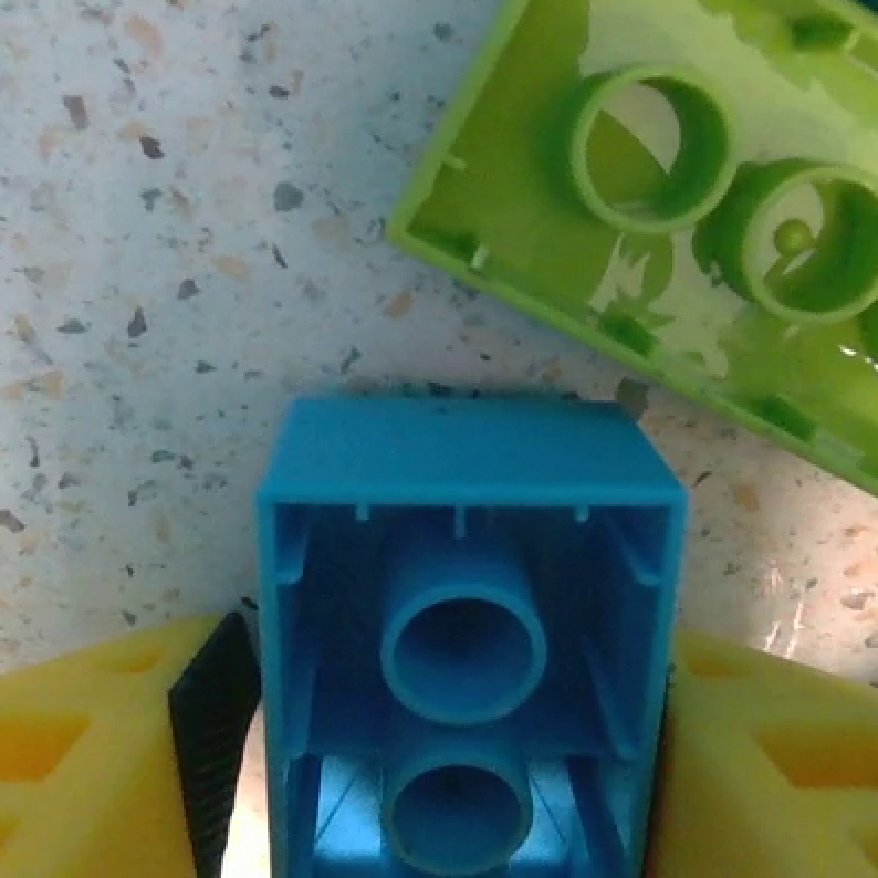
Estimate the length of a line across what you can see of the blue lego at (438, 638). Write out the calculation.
Physical size ≈ 3.2 cm
Endpoints: (264, 638), (669, 638)
Size in pixels = 669 - 264 = 405 px
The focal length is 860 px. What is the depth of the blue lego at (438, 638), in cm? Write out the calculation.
Distance from the camera = focal length × physical size / size in pixels = 860 × 3.2 / 405 = 6.8 cm
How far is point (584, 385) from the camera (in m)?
0.085
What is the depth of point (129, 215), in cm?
7.9
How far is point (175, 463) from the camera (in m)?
0.086
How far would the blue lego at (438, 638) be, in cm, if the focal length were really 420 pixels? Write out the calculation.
Distance from the camera = focal length × physical size / size in pixels = 420 × 3.2 / 405 = 3.3 cm
